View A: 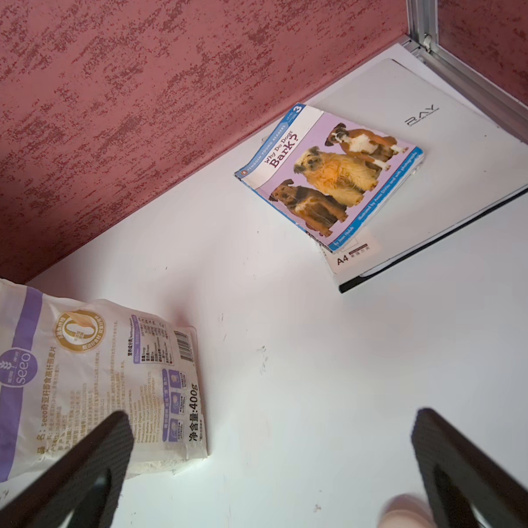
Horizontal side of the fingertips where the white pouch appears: left
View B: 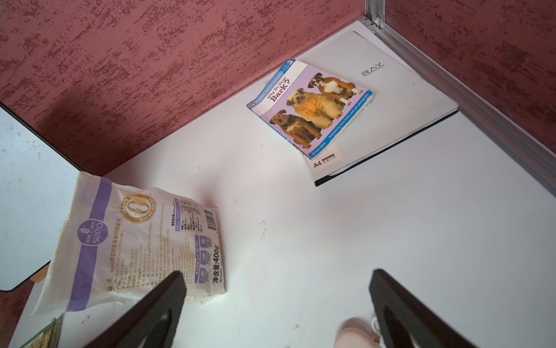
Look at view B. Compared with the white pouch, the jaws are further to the right in the image.
